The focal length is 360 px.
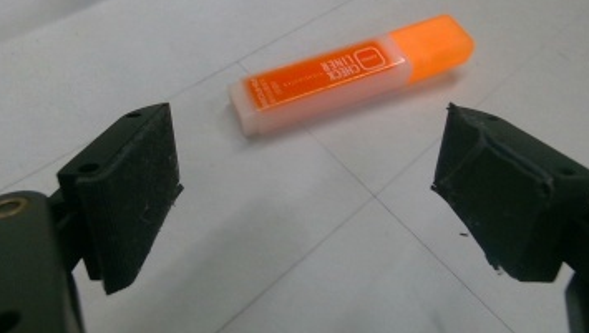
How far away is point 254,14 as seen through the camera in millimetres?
193

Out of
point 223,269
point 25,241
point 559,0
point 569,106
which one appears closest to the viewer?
point 25,241

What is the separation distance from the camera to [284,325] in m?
0.122

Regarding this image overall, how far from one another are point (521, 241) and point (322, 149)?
0.090 metres

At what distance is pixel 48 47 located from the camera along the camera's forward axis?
0.560 feet

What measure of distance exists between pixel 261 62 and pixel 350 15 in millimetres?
61

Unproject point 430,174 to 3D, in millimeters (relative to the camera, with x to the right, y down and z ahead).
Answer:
(58, 4, 155)

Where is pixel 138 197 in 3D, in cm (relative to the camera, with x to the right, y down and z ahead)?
(-3.6, 0.7, 8.2)

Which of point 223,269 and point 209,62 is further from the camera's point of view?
point 209,62

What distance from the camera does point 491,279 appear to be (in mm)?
136

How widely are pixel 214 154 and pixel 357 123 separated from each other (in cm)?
6.5

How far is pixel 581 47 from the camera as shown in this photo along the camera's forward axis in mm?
203

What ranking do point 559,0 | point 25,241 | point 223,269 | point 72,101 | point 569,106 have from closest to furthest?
1. point 25,241
2. point 223,269
3. point 72,101
4. point 569,106
5. point 559,0

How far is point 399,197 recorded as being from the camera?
14.8 cm

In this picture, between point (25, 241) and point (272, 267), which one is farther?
point (272, 267)

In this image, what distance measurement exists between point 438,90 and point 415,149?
0.128 ft

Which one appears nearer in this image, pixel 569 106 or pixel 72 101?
pixel 72 101

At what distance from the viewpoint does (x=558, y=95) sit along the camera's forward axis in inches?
7.23

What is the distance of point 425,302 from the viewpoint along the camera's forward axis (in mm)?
130

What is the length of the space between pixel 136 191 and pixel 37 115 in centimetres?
10.7

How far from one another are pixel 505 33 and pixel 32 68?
246mm

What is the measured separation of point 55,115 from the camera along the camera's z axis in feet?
0.500

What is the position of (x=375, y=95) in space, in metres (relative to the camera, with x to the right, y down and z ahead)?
(0.039, -0.034, 0.173)
